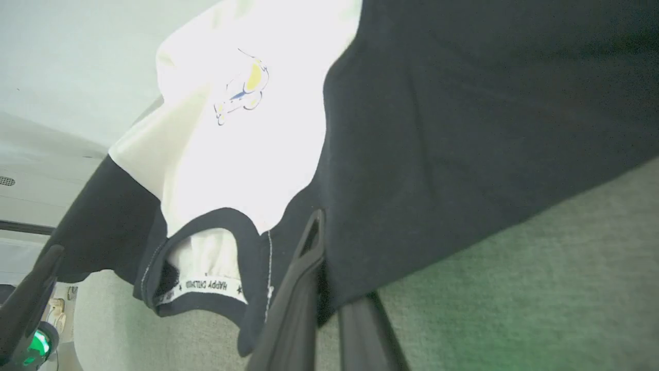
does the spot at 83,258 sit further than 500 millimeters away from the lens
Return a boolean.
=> false
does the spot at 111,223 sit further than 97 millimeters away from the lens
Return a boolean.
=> true
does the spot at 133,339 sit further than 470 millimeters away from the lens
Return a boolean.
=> false
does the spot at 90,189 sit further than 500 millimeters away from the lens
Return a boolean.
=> false
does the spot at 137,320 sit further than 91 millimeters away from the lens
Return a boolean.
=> true
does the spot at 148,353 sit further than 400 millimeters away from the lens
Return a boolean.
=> false
